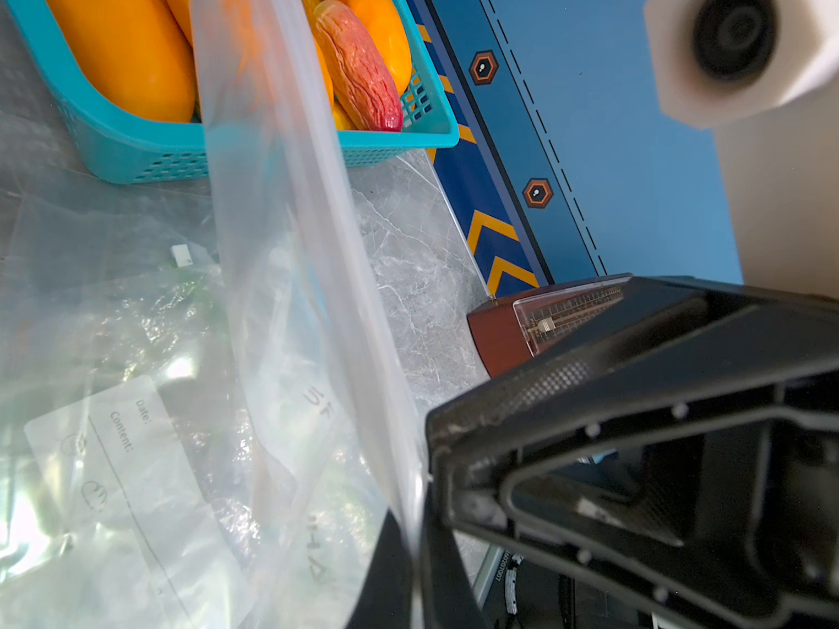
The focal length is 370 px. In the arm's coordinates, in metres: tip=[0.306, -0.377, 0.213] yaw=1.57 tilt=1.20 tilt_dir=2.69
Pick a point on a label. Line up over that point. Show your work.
Label: pixel (108, 451)
Where the gripper would land: (418, 501)
Gap right in the image ≈ -0.034 m
Gap up in the image ≈ 0.027 m
Image right, in the arm's axes = (cos(yaw), sin(yaw)) = (cos(1.57), sin(1.57)) = (0.001, 1.000)
Image up, in the arm's axes = (-sin(yaw), cos(yaw)) = (-1.000, 0.001)
Move = gap right × image right + gap up × image up = -0.034 × (0.001, 1.000) + 0.027 × (-1.000, 0.001) = (-0.027, -0.034) m
Goal = tip + move = (0.306, -0.377) + (-0.027, -0.034) = (0.279, -0.411) m
Distance to move = √((-0.027)² + (-0.034)²) = 0.043 m
Lined up before the move (within 0.02 m)? 0.043 ≥ 0.02, so no
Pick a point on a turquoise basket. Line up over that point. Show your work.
Turquoise basket: pixel (134, 162)
Where the gripper would land: (418, 501)
Gap right in the image ≈ -0.079 m
Gap up in the image ≈ 0.160 m
Image right, in the arm's axes = (cos(yaw), sin(yaw)) = (cos(1.57), sin(1.57)) = (0.001, 1.000)
Image up, in the arm's axes = (-sin(yaw), cos(yaw)) = (-1.000, 0.001)
Move = gap right × image right + gap up × image up = -0.079 × (0.001, 1.000) + 0.160 × (-1.000, 0.001) = (-0.160, -0.079) m
Goal = tip + move = (0.306, -0.377) + (-0.160, -0.079) = (0.146, -0.456) m
Distance to move = √((-0.160)² + (-0.079)²) = 0.178 m
Lined up before the move (within 0.02 m)? 0.178 ≥ 0.02, so no
